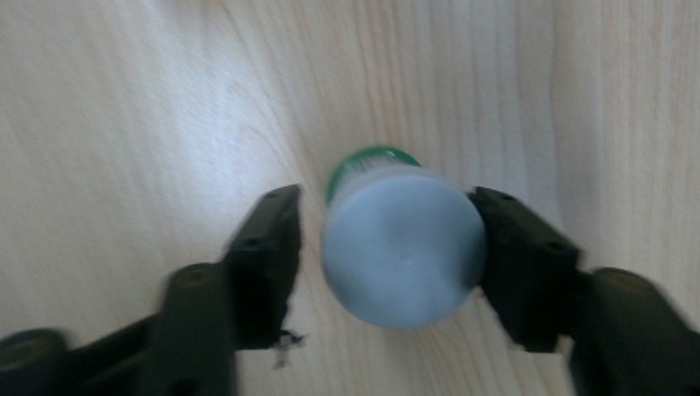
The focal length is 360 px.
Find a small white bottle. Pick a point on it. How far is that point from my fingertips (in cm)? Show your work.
Where the fingertips would meet: pixel (377, 218), depth ≈ 11.2 cm
Small white bottle: pixel (405, 235), depth ≈ 8.5 cm
Ahead = object depth − fingertip depth = 8.5 − 11.2 = -2.7 cm
Right of the fingertips ≈ 0.4 cm
Down from the fingertips ≈ 0.2 cm
Total distance = √(ahead² + right² + down²) = √((-2.7)² + 0.4² + 0.2²) = 2.7 cm
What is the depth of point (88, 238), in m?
0.138
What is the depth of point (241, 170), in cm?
13.4
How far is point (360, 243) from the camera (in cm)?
8.5
